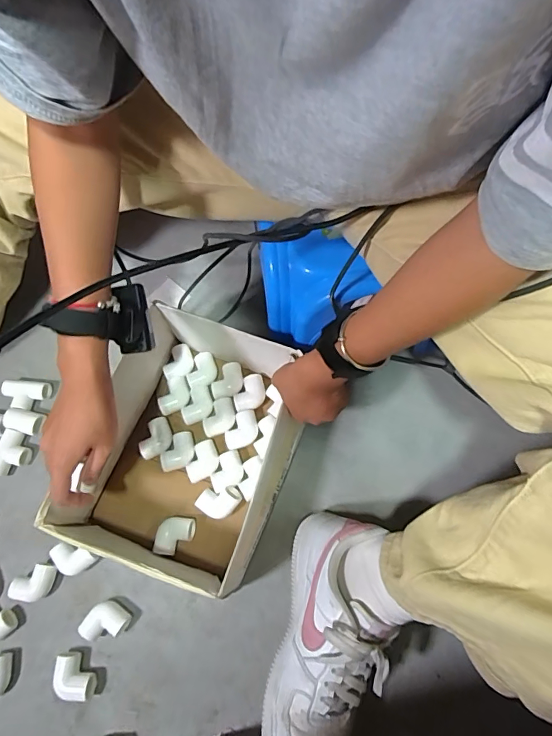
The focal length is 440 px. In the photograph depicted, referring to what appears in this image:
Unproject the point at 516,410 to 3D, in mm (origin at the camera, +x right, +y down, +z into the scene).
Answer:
(166, 29, 301)

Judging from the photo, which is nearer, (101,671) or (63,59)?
(63,59)

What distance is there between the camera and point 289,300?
519mm

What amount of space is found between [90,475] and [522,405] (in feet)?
1.292

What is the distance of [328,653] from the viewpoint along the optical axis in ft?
1.342

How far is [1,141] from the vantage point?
0.414m

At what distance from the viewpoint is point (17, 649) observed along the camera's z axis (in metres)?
0.523

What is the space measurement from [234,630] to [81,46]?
56.6 centimetres

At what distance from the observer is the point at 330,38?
0.192 meters

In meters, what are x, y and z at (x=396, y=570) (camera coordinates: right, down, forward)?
(0.107, 0.180, 0.388)

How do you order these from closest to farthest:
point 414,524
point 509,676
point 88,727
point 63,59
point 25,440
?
point 63,59
point 509,676
point 414,524
point 88,727
point 25,440

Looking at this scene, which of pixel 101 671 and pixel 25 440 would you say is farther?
pixel 25 440

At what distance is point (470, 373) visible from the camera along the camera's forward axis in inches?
13.76

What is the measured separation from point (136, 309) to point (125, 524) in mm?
299

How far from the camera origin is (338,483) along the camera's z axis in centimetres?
57.4

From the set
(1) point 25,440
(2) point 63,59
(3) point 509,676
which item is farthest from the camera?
(1) point 25,440

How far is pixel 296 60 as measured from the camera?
0.692 feet

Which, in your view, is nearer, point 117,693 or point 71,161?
point 71,161

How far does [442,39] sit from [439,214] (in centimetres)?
18.5

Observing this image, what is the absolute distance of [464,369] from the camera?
1.168ft

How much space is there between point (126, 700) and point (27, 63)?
609 mm

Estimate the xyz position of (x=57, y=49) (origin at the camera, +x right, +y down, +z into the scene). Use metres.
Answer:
(-0.116, -0.169, 0.231)

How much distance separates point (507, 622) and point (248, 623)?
0.322m
